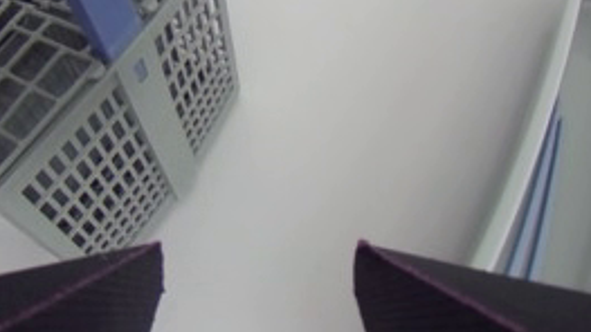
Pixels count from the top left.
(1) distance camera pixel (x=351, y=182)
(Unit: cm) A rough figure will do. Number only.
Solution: 27
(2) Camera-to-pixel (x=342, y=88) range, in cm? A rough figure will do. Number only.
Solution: 30
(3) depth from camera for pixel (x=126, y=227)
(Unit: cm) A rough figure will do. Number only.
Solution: 23
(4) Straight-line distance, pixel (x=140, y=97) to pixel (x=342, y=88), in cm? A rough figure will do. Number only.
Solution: 15
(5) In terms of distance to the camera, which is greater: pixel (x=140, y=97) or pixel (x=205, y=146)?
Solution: pixel (x=205, y=146)
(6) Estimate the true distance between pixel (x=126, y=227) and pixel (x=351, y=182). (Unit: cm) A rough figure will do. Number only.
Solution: 12
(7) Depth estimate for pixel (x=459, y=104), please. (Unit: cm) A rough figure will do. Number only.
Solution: 30
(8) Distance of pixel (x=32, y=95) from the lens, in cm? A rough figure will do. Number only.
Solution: 16
